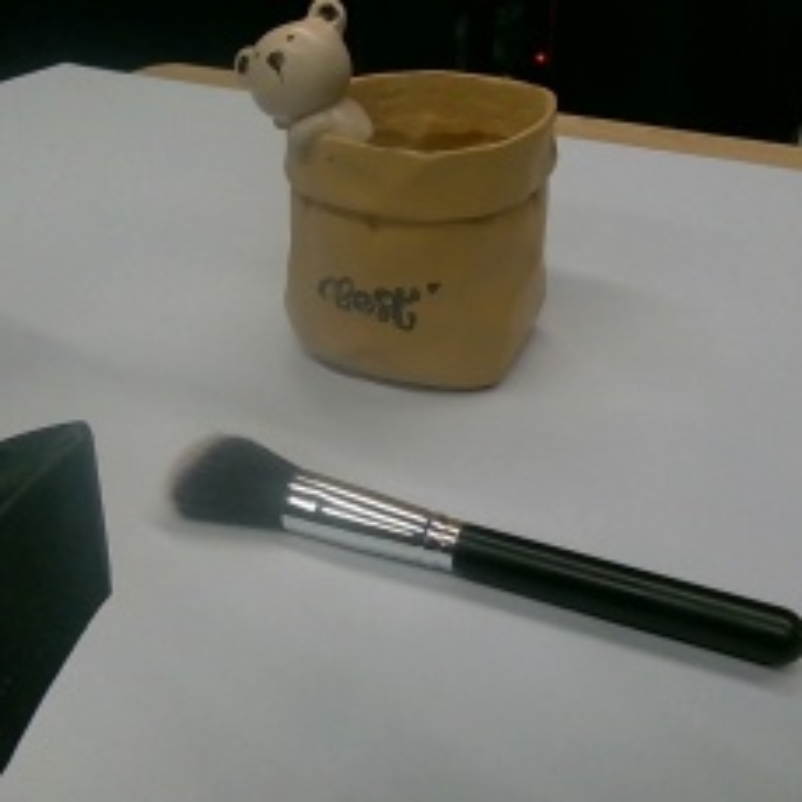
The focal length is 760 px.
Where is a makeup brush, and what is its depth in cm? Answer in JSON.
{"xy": [236, 481], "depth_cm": 19.3}
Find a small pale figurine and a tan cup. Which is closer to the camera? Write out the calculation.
Small pale figurine: pixel (292, 68), depth ≈ 19.0 cm
Tan cup: pixel (415, 288), depth ≈ 21.2 cm
Compare the depths: 19.0 < 21.2
Answer: small pale figurine
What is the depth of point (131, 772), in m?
0.149
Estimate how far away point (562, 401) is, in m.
0.231
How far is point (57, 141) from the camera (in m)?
0.453
